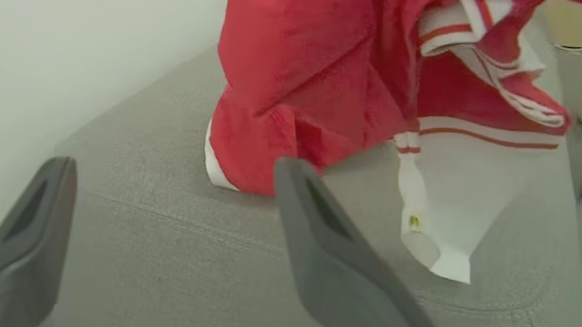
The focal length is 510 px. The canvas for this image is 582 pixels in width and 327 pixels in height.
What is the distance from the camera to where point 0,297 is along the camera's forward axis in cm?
6.7

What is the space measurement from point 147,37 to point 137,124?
1.118 ft

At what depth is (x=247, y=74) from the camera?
249 mm

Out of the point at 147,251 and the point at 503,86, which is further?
the point at 147,251

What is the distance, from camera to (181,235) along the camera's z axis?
45.4 centimetres

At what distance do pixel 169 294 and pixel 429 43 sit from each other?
34.0cm

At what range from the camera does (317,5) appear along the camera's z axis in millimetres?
224

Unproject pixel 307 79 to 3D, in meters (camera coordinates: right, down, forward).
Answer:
(0.007, -0.040, 0.244)

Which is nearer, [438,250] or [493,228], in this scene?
[438,250]

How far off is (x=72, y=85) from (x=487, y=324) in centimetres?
60.0

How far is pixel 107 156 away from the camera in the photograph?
0.518 meters

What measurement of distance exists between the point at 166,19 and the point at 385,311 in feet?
2.938

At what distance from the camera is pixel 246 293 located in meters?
0.434

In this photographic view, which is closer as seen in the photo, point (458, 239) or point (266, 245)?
point (458, 239)

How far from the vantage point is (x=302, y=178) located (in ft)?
0.329

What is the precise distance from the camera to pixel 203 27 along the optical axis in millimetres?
1015

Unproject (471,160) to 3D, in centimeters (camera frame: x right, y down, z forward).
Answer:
(9.9, -0.3, 30.8)
